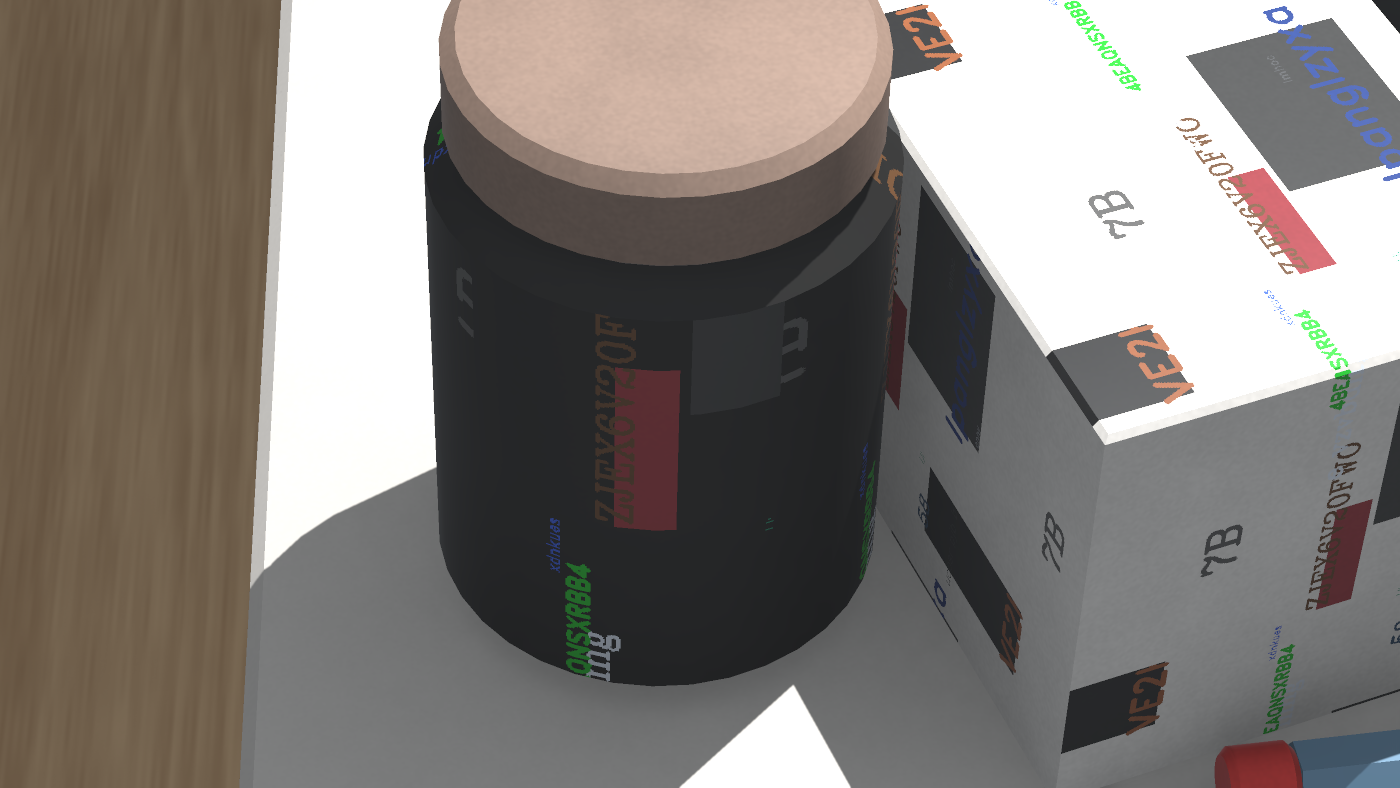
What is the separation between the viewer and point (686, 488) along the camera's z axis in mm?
474

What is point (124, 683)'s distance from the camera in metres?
1.492

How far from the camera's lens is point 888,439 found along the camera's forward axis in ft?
1.706

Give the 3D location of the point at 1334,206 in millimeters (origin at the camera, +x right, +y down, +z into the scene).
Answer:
(81, -24, 476)

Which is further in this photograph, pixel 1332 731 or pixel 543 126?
pixel 1332 731

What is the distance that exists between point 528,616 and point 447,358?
4.0cm

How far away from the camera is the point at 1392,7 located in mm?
575

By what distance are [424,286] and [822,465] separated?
10.1 cm

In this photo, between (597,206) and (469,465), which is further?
(469,465)

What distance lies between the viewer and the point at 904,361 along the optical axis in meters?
0.506

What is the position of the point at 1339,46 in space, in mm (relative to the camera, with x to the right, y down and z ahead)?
(85, -46, 499)

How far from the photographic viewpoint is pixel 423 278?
0.565 metres

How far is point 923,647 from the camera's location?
20.29 inches

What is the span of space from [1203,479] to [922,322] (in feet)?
0.170

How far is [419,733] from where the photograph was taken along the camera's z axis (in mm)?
503

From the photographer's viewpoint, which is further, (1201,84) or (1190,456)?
(1201,84)

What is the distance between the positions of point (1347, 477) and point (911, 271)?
0.064m
